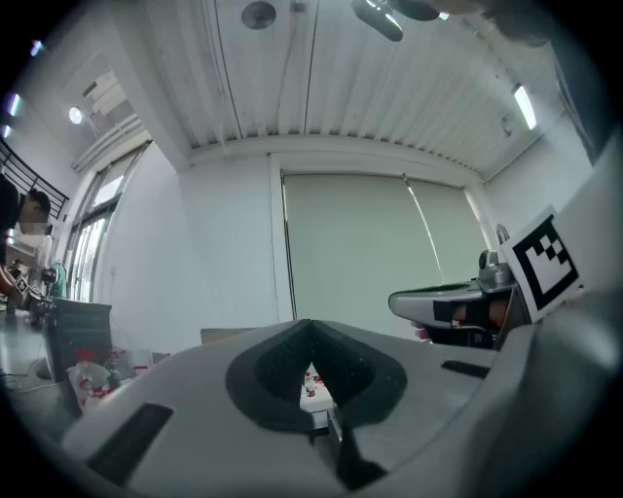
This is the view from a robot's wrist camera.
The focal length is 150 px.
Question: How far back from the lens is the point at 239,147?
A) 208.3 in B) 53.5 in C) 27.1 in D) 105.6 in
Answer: B

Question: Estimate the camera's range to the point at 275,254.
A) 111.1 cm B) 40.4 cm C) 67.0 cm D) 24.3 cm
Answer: A

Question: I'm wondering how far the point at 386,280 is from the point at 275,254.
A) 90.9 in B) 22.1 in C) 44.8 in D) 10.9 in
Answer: C

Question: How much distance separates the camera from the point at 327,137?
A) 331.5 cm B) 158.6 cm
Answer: B

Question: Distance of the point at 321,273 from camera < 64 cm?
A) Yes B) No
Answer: B

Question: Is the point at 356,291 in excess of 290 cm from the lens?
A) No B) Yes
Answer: A

